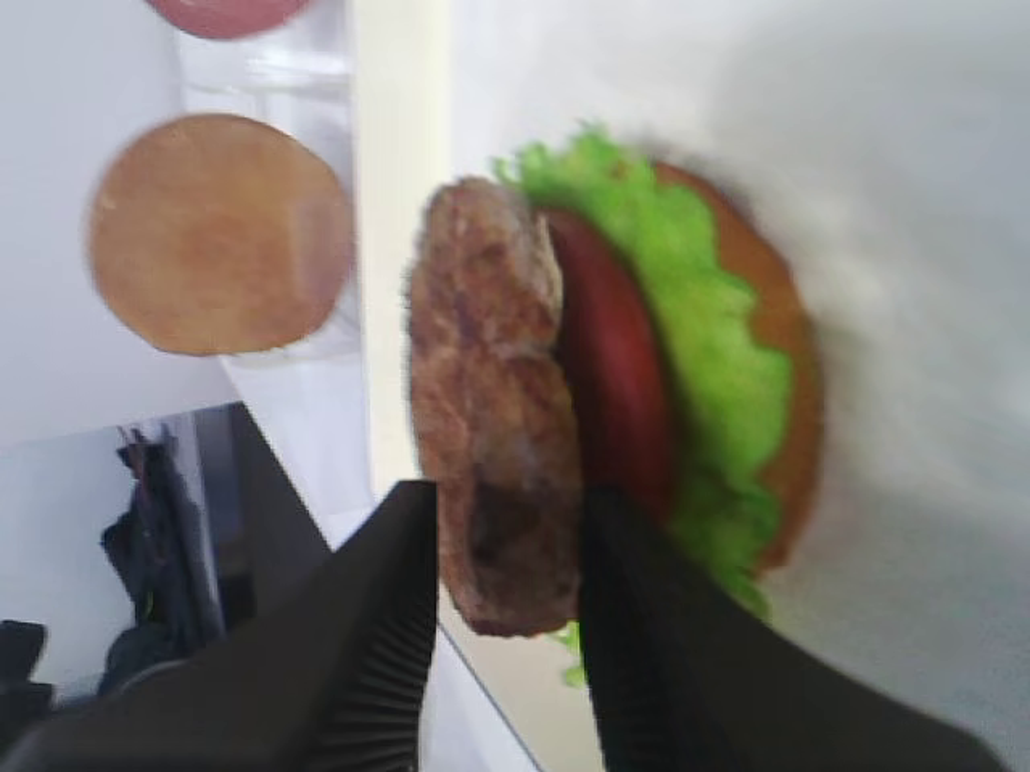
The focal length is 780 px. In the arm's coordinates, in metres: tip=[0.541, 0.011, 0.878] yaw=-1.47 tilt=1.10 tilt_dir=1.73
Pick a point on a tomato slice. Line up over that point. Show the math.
Tomato slice: at (620, 386)
Where the gripper would land: (516, 522)
Error right in the picture ~ -0.004 m
Error up in the picture ~ 0.018 m
Picture right, in the arm's axes = (cos(yaw), sin(yaw)) = (cos(-1.47), sin(-1.47)) = (0.101, -0.995)
Picture up, in the arm's axes = (-sin(yaw), cos(yaw)) = (0.995, 0.101)
Move = error right * picture right + error up * picture up = -0.004 * (0.101, -0.995) + 0.018 * (0.995, 0.101) = (0.018, 0.006) m
Goal = tip + move = (0.541, 0.011) + (0.018, 0.006) = (0.559, 0.017) m
Length of the move = sqrt(0.018**2 + 0.006**2) = 0.019 m
Lined up to begin with (within 0.02 m)? 0.019 < 0.02, so yes
